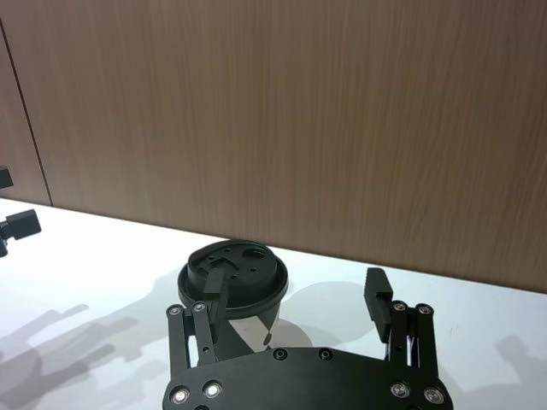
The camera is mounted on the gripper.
Point column 214, row 75 is how far from the camera?
A: 43.1 centimetres B: 23.3 centimetres
A
Give the 3D distance separating point column 316, row 320 and point column 382, row 94.
A: 48.6 centimetres B: 14.0 centimetres C: 26.1 centimetres D: 7.5 centimetres
C
Let me know the depth of point column 132, row 113.
A: 152.5 centimetres B: 49.4 centimetres C: 86.8 centimetres
B
